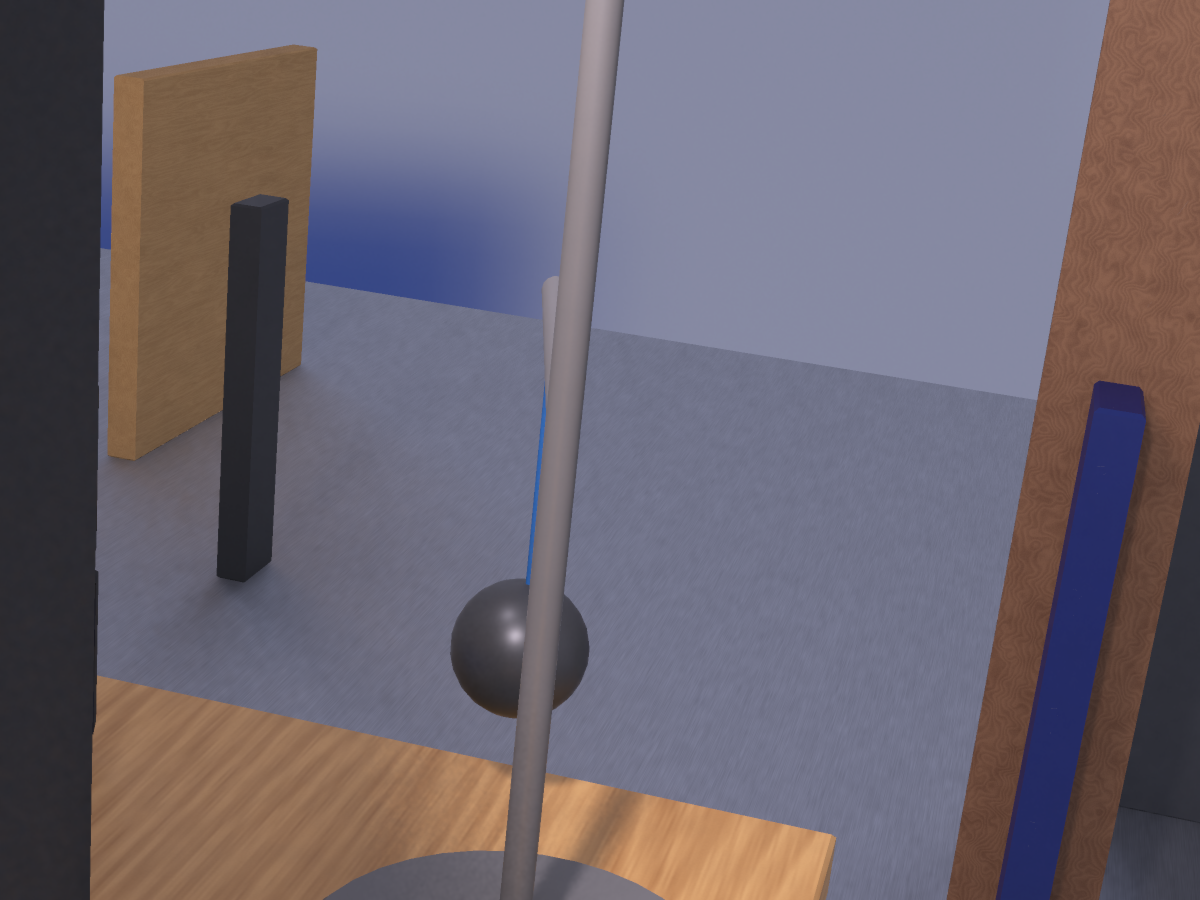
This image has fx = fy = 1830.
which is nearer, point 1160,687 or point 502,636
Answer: Point 502,636
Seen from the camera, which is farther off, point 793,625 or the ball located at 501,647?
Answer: Point 793,625
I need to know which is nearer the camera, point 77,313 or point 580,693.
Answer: Point 77,313
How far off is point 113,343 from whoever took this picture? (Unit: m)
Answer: 3.69 m
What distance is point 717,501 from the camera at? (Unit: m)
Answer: 3.89 m
